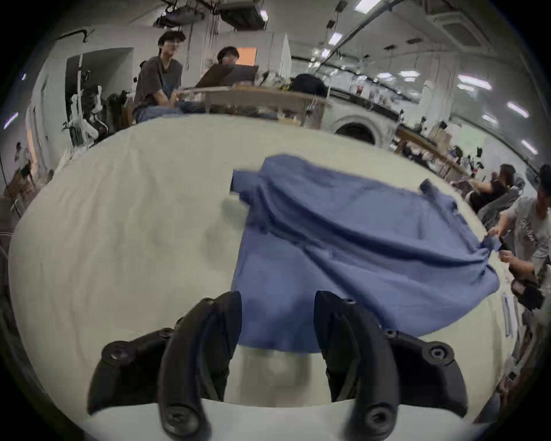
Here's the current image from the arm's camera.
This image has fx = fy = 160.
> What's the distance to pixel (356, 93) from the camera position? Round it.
79 centimeters or so.
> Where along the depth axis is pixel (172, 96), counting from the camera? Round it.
Around 93 centimeters.
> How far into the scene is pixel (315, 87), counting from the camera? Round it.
It's roughly 81 centimeters from the lens.
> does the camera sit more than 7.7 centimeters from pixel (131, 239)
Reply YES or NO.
YES
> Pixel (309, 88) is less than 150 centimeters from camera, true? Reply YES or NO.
YES
